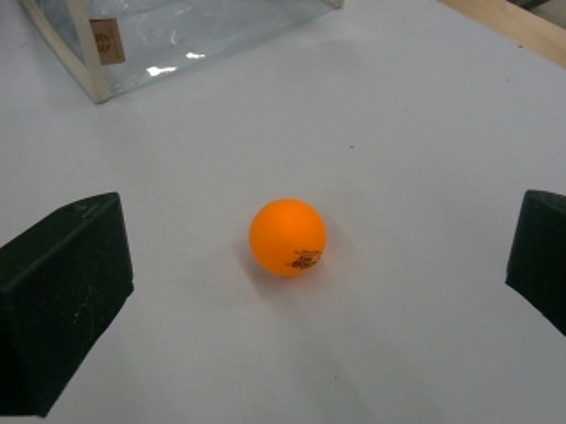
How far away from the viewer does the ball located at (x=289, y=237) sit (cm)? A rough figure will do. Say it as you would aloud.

nineteen centimetres

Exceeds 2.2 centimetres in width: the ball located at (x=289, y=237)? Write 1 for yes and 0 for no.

1

